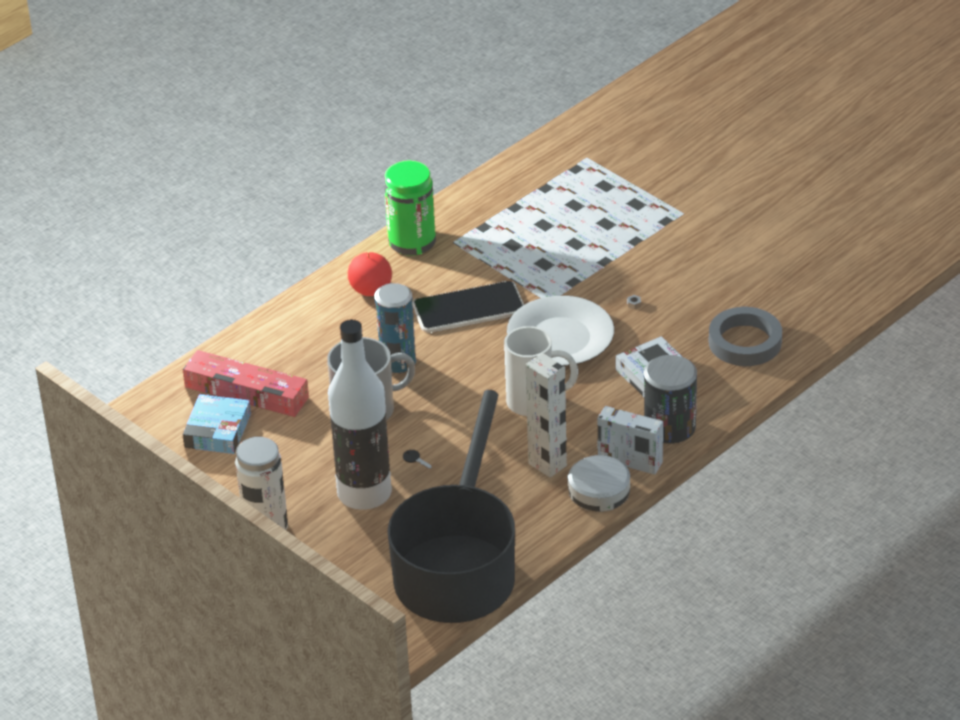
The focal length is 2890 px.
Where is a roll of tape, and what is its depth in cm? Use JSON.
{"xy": [745, 353], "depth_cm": 419.8}
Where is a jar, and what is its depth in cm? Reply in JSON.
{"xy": [410, 208], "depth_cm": 436.5}
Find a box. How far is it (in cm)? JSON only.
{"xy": [246, 383], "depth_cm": 416.7}
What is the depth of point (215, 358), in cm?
421.1
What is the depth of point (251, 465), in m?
3.88
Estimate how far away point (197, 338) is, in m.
5.27
